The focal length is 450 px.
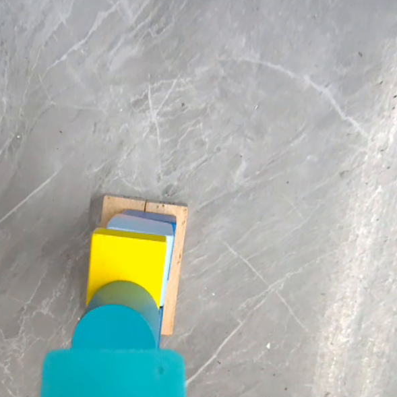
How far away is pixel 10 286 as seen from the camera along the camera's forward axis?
0.278 meters

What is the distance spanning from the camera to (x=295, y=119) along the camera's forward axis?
28.1 cm

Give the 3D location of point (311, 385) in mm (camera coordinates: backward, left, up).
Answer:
(-296, -70, -113)

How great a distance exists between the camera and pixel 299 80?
0.280 meters

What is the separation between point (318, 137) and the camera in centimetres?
28.3

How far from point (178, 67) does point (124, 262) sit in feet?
0.446

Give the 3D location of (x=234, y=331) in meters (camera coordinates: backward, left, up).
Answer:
(-0.289, -0.021, -0.080)

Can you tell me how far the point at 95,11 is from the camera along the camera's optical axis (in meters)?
0.269

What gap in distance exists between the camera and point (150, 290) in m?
0.178

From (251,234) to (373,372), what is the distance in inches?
4.45

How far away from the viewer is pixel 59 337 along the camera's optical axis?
28.2 centimetres

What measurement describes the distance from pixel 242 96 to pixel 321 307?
5.04 inches

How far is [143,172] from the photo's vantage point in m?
0.278

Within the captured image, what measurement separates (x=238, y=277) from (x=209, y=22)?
139 millimetres

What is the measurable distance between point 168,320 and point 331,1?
0.188 metres

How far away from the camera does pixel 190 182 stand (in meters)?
0.280

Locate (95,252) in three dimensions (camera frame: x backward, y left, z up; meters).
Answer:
(-0.175, 0.042, -0.020)

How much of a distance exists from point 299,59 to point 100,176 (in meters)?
0.127
